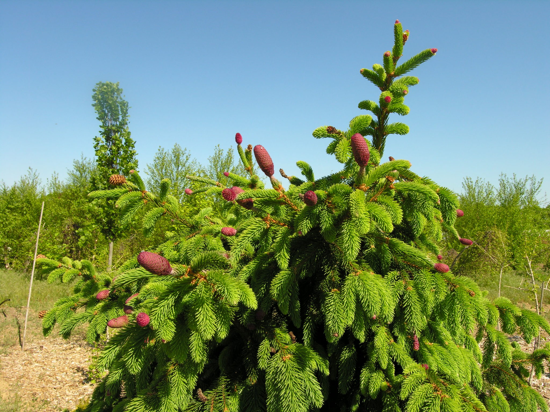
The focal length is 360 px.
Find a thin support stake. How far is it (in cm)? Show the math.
Pixel: (32, 278)
Edges: (22, 350), (43, 201)
Span in pixels = √((43 - 22)² + (350 - 201)²) = 150 px
True span ≈ 185.0 cm
Distance from the camera = focal length · true span / span in pixels = 360 · 185.0 / 150 = 444.0 cm
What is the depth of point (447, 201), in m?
1.56
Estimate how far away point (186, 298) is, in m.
1.37
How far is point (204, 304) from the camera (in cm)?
137.0
